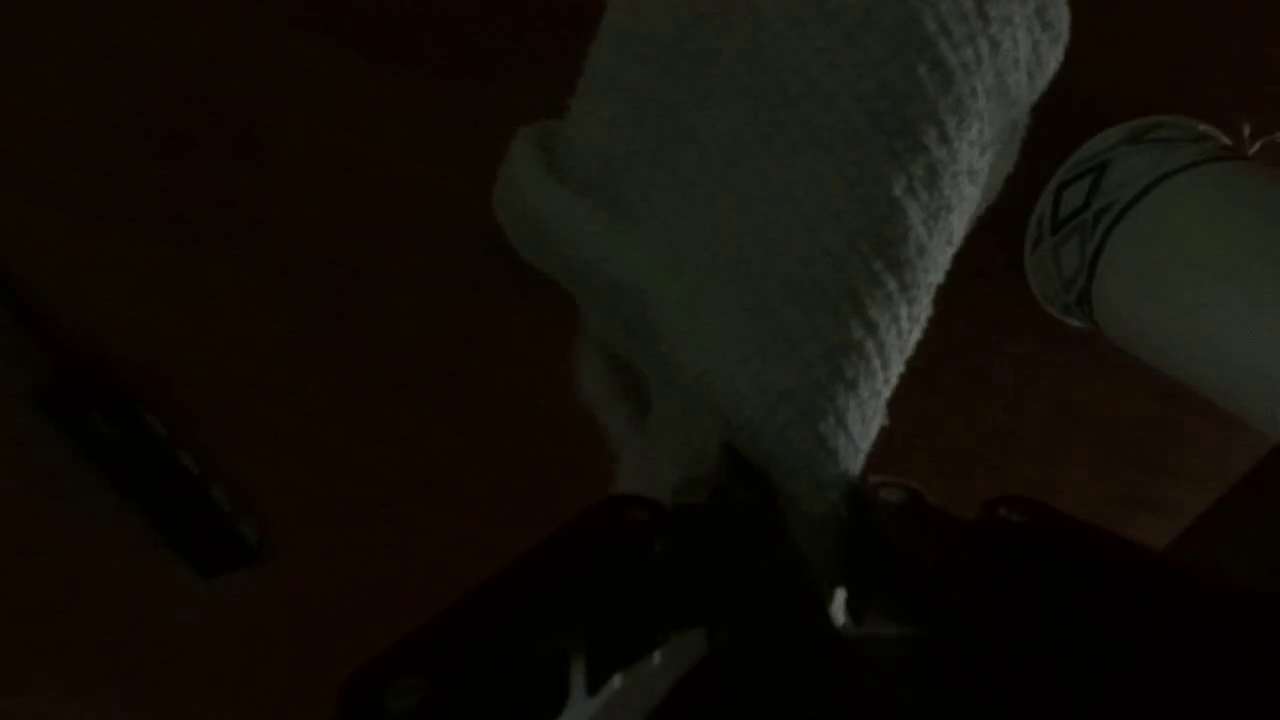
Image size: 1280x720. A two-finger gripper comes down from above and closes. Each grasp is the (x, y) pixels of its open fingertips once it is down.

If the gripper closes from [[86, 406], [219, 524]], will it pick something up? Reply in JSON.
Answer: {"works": false, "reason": "too_narrow"}

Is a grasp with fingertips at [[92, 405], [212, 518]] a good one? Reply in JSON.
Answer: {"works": false, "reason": "too_narrow"}

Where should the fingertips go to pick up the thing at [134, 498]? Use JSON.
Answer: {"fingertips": [[106, 499], [220, 452]]}

